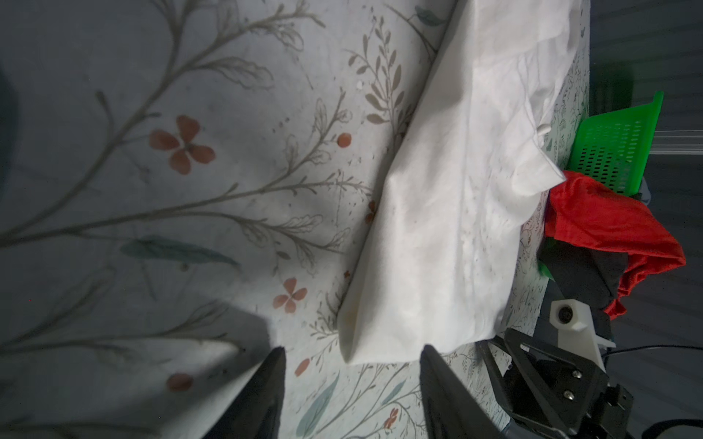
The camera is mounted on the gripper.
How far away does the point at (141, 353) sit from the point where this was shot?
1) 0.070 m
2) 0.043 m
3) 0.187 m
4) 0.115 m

1)

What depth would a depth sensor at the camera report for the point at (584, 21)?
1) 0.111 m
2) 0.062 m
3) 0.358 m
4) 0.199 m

3)

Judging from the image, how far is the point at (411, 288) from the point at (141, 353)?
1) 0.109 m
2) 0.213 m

1)

